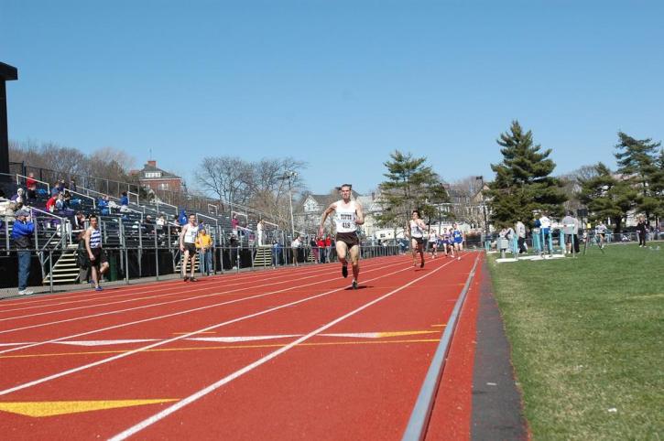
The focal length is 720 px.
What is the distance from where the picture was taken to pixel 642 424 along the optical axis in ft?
11.4

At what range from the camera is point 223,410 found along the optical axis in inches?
172

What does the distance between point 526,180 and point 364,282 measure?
6670 centimetres

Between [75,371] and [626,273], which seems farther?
[626,273]

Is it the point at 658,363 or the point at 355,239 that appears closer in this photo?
the point at 658,363

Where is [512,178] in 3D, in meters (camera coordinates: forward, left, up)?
(78.81, -19.88, 4.59)

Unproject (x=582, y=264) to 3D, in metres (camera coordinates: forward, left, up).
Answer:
(18.86, -6.62, -1.17)

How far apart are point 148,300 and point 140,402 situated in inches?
377

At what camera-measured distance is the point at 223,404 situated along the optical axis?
14.8 ft

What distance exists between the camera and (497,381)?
4.70 m

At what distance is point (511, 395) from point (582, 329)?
110 inches

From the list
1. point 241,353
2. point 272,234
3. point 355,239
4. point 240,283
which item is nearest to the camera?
point 241,353

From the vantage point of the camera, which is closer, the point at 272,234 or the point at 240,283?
the point at 240,283

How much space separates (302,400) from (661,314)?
15.3 feet

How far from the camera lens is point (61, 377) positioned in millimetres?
5758

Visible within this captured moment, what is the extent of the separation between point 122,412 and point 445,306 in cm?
601

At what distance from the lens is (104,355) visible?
679 cm

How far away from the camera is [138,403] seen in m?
4.64

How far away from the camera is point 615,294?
33.1 feet

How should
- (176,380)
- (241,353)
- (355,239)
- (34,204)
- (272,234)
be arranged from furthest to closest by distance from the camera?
(272,234), (34,204), (355,239), (241,353), (176,380)

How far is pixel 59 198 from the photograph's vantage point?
25.8 metres

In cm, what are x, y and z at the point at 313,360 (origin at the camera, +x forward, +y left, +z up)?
(595, 15, -116)

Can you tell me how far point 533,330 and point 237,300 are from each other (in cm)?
676
